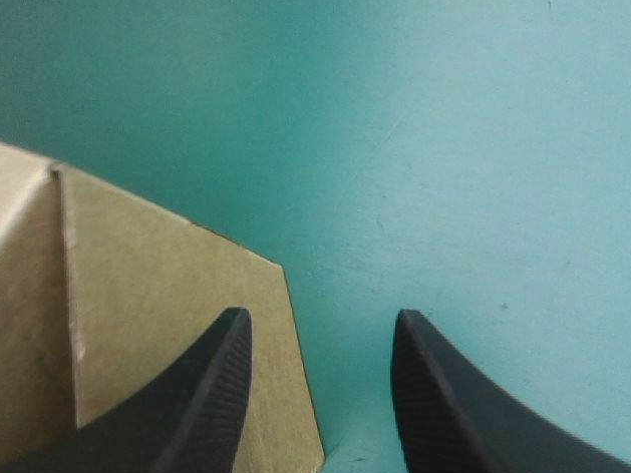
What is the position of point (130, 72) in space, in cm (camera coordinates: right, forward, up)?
(-12.1, 32.3, 10.8)

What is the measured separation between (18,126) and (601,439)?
38.5cm

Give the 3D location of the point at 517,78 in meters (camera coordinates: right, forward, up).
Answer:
(0.111, 0.271, 0.087)

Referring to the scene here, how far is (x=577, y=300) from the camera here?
24.8cm

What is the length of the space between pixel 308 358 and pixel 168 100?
0.18m

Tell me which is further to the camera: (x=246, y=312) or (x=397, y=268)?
(x=397, y=268)

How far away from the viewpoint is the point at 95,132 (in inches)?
12.65

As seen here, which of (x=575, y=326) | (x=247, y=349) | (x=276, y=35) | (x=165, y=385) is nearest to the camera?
(x=165, y=385)

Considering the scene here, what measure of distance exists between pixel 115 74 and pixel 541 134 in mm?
265

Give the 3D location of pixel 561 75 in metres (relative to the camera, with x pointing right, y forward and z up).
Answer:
(0.133, 0.267, 0.087)

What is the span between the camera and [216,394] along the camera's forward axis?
0.291ft

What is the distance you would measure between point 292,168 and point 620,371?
0.639 ft

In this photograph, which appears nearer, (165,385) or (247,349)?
(165,385)

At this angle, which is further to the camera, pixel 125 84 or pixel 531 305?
pixel 125 84

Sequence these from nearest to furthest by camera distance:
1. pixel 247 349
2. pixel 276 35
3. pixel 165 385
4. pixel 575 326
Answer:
pixel 165 385
pixel 247 349
pixel 575 326
pixel 276 35

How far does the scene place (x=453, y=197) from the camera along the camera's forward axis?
0.27 meters

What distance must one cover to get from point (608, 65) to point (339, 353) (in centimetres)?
21.0

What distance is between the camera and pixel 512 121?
0.879 ft

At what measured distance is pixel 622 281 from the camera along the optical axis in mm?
245

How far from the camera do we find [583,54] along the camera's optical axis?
0.873 ft

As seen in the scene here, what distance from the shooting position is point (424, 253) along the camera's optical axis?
0.27 metres

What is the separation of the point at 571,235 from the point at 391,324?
0.332 ft

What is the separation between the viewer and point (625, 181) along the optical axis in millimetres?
252
